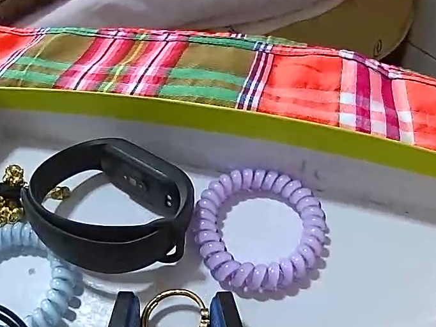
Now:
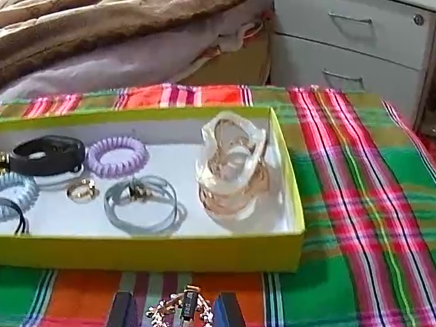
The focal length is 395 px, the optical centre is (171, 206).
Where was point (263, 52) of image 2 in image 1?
[408, 3]
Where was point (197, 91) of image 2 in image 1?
[395, 78]
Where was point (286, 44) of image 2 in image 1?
out of view
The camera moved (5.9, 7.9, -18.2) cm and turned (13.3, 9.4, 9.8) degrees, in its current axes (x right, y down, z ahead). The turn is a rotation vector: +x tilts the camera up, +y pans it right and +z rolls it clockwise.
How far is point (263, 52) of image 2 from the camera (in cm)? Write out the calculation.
Same point in image 1: (408, 3)
Lens distortion: too large to triangulate
Depth ≈ 91.0 cm
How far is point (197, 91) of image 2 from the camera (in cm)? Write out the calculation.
Same point in image 1: (395, 78)
Lens distortion: too large to triangulate
Depth ≈ 41.2 cm
